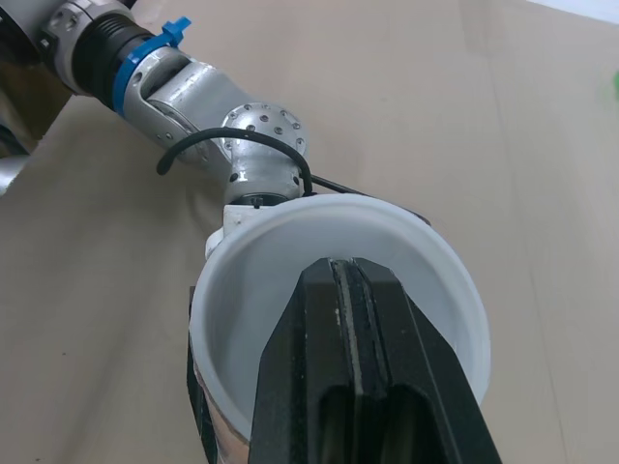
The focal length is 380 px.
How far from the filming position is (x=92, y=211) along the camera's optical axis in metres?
0.261

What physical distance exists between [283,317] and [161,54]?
0.227 meters

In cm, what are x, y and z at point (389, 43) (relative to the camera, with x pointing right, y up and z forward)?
(8.6, 20.3, 40.7)

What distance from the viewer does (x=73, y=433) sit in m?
0.199

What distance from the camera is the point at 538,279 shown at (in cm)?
29.2

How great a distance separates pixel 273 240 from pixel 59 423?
191mm

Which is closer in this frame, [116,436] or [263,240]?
[263,240]

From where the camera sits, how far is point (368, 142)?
0.331 metres

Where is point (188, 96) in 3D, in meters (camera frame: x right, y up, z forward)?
(-0.075, 0.084, 0.235)

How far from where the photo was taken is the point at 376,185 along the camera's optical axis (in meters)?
0.309

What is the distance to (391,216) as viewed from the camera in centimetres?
9.5

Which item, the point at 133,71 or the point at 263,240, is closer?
the point at 263,240

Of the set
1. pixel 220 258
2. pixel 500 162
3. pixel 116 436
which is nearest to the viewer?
pixel 220 258

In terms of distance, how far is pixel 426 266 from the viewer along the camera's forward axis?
0.094 m

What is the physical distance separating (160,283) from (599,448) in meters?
0.297

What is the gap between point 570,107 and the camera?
404 mm

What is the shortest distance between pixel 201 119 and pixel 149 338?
0.450 ft

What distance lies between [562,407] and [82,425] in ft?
0.955

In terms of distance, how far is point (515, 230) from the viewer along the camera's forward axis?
311 mm

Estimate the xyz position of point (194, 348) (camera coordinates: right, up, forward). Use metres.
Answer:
(-0.024, -0.024, 0.079)

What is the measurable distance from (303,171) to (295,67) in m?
0.179

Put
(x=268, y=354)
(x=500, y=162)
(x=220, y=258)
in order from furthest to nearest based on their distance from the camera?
(x=500, y=162) → (x=220, y=258) → (x=268, y=354)

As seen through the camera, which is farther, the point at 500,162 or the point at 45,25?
the point at 500,162
